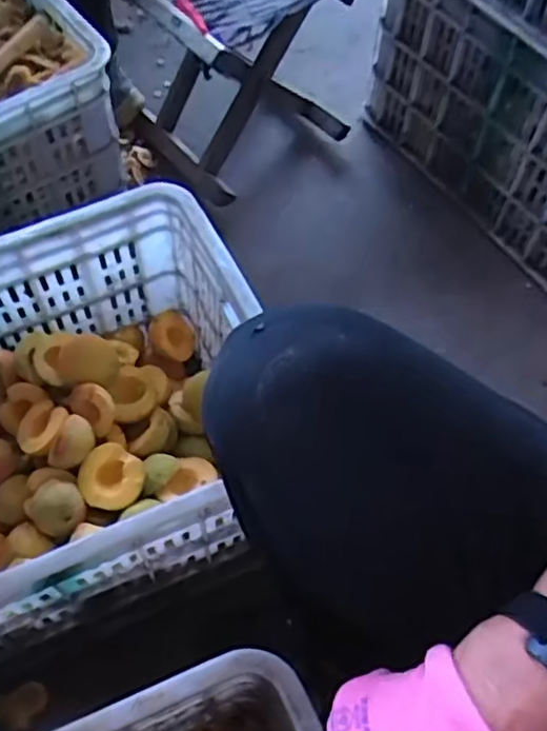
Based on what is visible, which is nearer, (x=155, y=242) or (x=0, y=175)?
(x=155, y=242)

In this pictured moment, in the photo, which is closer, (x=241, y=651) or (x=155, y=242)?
(x=241, y=651)

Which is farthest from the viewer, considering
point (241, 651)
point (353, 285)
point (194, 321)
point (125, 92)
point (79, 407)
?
point (125, 92)

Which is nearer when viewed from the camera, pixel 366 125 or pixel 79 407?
pixel 79 407

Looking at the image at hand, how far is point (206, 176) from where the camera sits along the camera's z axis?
3.505 ft

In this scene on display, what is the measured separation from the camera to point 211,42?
0.908 m

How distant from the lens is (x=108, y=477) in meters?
0.680

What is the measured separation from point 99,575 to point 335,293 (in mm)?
559

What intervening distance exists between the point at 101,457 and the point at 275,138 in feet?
2.387

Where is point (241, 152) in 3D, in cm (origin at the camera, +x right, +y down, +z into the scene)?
(-5.9, -35.9, 118.9)

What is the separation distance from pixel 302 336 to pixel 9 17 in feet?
2.760

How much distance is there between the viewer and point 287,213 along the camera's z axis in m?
1.066

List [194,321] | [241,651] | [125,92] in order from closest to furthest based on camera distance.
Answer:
[241,651] < [194,321] < [125,92]

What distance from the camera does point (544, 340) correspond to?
0.950m

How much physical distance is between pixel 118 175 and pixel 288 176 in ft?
0.902

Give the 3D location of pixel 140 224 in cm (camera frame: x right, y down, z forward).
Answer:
(-14.8, -15.2, 74.3)

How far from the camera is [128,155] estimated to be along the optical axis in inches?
44.44

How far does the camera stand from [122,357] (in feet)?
2.672

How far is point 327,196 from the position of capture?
108.9cm

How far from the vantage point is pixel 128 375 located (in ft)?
2.511

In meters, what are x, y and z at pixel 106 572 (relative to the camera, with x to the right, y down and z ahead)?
(-0.156, 0.193, 0.600)

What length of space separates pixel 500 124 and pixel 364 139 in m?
0.260

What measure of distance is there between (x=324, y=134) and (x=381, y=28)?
16.2cm
